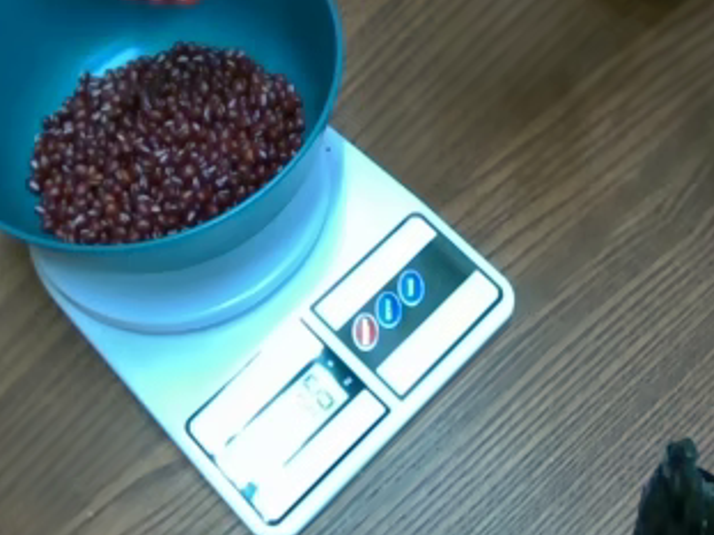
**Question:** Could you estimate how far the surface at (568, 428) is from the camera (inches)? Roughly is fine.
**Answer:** Somewhere near 13 in.

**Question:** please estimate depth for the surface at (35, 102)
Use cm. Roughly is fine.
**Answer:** It's 34 cm away.

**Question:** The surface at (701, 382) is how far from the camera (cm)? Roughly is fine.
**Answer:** Somewhere near 34 cm.

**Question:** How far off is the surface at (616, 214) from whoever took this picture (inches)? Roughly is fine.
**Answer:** Close to 14 in.

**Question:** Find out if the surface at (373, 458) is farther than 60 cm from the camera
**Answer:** no

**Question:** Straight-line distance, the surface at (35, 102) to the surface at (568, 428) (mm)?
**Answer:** I get 282 mm.

